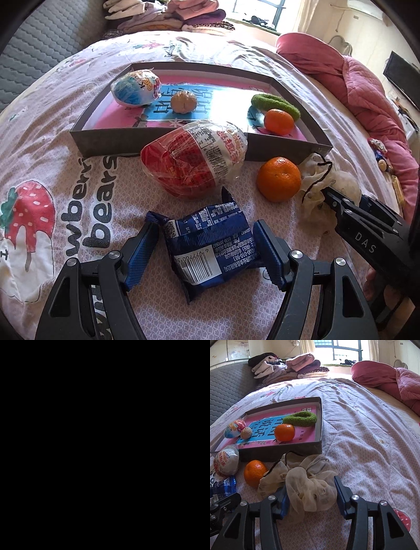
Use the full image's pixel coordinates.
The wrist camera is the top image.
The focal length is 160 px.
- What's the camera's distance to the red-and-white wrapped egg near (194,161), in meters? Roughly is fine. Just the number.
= 0.10
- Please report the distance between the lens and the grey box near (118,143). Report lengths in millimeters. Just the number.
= 130
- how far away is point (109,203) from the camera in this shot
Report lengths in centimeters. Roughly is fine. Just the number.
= 11
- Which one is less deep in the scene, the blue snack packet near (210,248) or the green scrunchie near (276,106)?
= blue snack packet
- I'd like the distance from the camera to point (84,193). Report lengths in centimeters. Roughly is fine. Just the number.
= 11
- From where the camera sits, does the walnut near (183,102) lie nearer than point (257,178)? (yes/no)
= no
